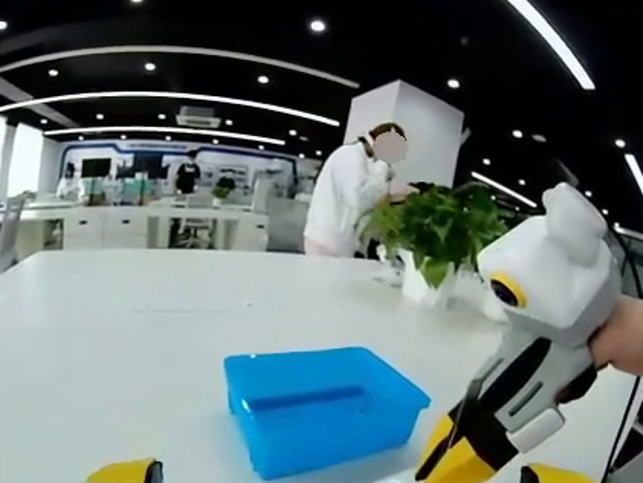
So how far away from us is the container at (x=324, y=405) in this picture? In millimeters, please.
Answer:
The camera is 310 millimeters from the container at (x=324, y=405).
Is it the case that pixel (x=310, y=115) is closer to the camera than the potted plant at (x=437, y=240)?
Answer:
No
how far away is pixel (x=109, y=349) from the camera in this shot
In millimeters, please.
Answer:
It's about 348 millimeters away.
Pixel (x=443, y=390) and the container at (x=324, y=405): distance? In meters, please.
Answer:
That's roughly 0.18 meters.
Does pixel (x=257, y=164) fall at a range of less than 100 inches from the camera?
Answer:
No
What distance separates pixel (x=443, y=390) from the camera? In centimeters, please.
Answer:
The camera is 38 centimeters from pixel (x=443, y=390).
